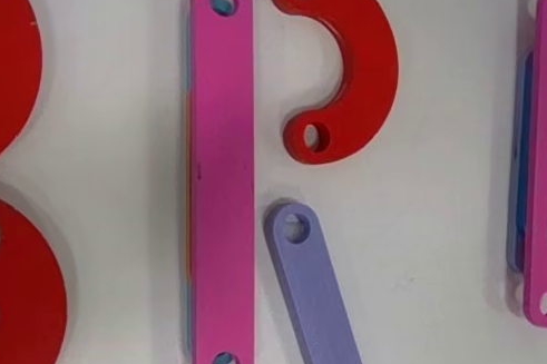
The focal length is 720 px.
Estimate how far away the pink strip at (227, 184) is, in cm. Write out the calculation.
Real size ≈ 2.0 cm
Edges: (191, 184), (253, 184)
Size in pixels = 253 − 191 = 62 px
Depth = focal length × real size / size in pixels = 720 × 2.0 / 62 = 23.2 cm
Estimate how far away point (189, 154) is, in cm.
22.1
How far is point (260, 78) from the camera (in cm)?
23.9
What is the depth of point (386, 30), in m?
0.25
